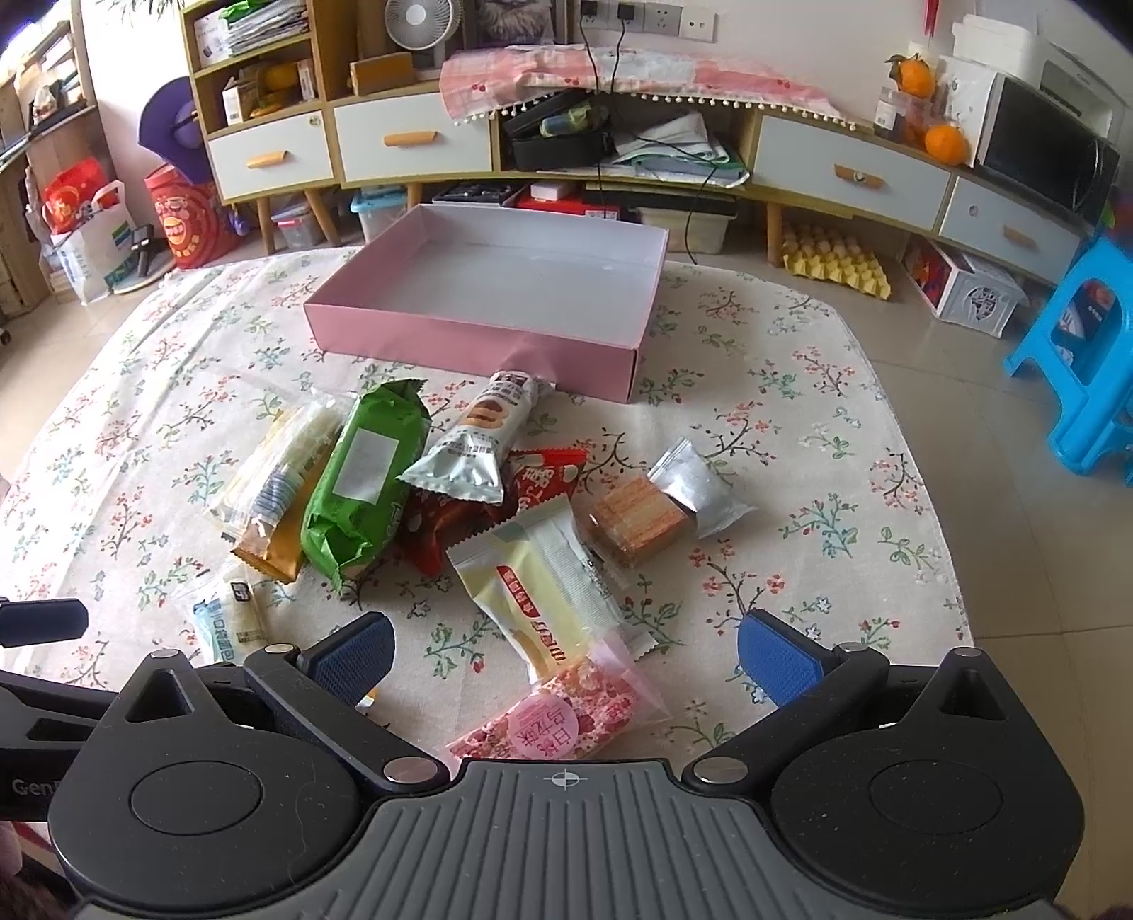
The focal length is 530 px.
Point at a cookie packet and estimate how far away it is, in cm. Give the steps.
Pixel: (529, 573)
Edge pixels: (500, 630), (596, 571)
Size in pixels = sqrt((596 - 500)^2 + (630 - 571)^2) = 113 px
True size ≈ 5.0 cm
Distance = focal length * true size / size in pixels = 530 * 5.0 / 113 = 23.5 cm
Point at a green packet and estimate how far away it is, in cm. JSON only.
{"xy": [355, 506], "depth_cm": 22.3}
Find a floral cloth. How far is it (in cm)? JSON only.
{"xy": [753, 369], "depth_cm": 37.2}
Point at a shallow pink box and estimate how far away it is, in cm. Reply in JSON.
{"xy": [466, 289], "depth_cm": 42.7}
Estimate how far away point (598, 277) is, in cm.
44.2
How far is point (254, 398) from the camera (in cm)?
34.3
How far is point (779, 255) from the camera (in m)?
1.087
